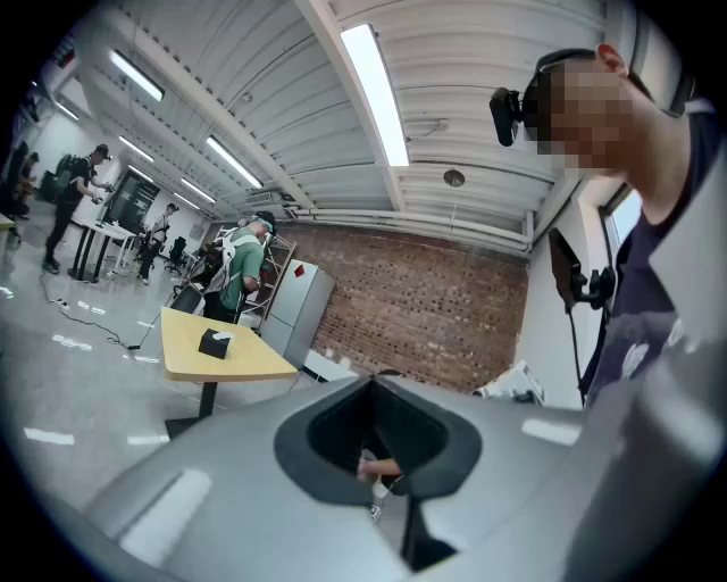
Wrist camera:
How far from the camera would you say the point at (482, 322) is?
6.0 feet.
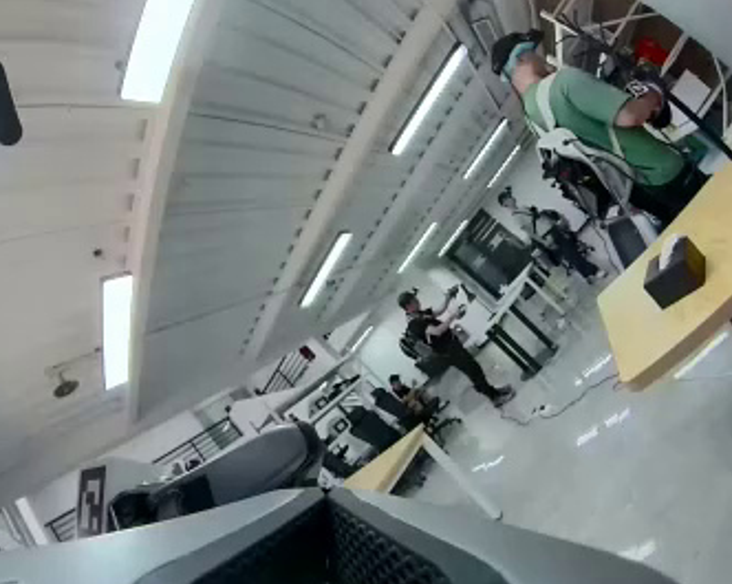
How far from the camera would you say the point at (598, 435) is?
5.3 feet.
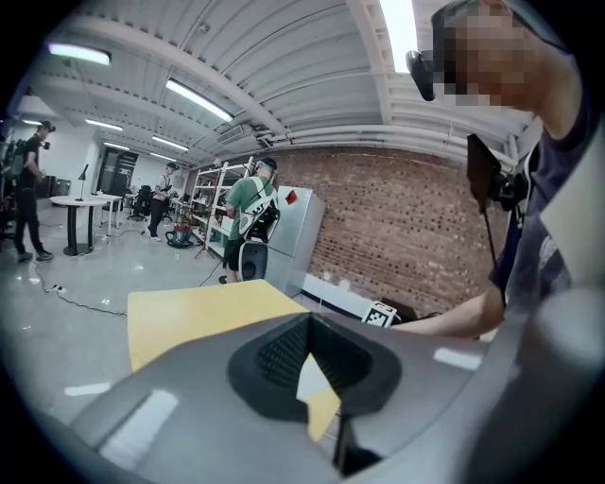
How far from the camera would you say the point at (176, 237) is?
7.8 feet.
